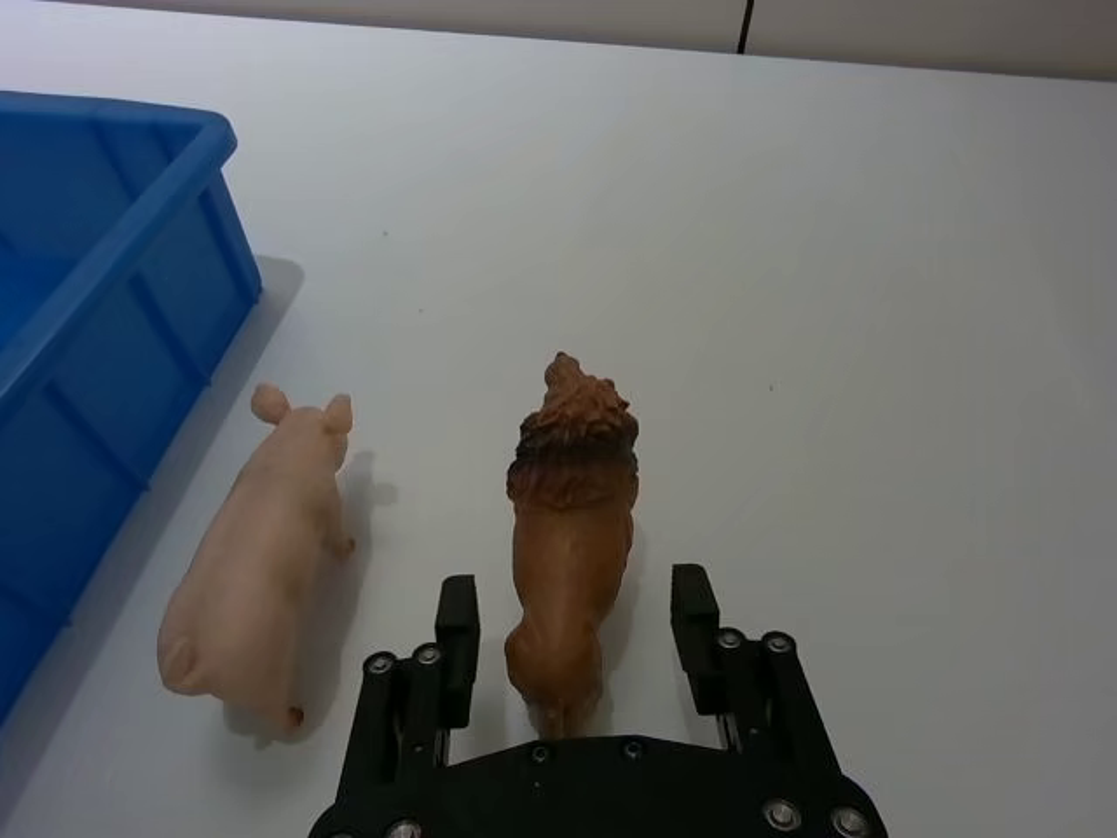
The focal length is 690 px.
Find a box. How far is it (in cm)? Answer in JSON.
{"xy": [107, 332], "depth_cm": 20.0}
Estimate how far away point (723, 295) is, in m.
0.297
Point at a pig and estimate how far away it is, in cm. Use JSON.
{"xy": [262, 561], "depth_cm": 16.5}
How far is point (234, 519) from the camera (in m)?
0.171
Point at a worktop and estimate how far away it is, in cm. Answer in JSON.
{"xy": [871, 350], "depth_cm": 27.7}
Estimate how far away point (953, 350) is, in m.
0.277
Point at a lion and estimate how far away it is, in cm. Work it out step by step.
Pixel: (575, 542)
Edge pixels: (513, 544), (631, 545)
Apparent size = sqrt((631 - 513)^2 + (545 - 544)^2) = 118 px
True size ≈ 2.9 cm
Depth = focal length * true size / apparent size = 690 * 2.9 / 118 = 17.0 cm
